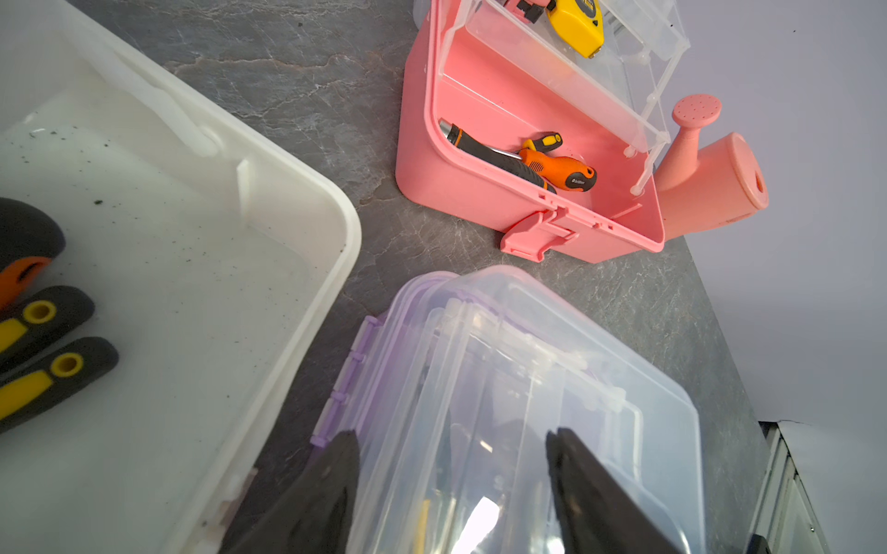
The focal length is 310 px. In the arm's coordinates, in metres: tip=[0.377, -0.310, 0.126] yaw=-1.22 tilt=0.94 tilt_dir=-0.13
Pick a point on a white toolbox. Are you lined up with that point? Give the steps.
White toolbox: pixel (297, 177)
Where the gripper would land if lowered straight down: (348, 421)
Gap right in the picture: about -0.050 m
Gap up in the picture: about 0.096 m
Picture right, in the arm's axes = (cos(yaw), sin(yaw)) = (cos(-1.22), sin(-1.22)) = (0.344, -0.939)
Picture up, in the arm's axes = (-sin(yaw), cos(yaw)) = (0.939, 0.344)
Move = gap right * picture right + gap up * picture up = -0.050 * (0.344, -0.939) + 0.096 * (0.939, 0.344) = (0.073, 0.080) m
New position = tip + move = (0.377, -0.310) + (0.073, 0.080) = (0.450, -0.230) m
Length of the move = sqrt(0.073^2 + 0.080^2) = 0.108 m
Lined up (within 0.02 m)? 0.108 >= 0.02, so no
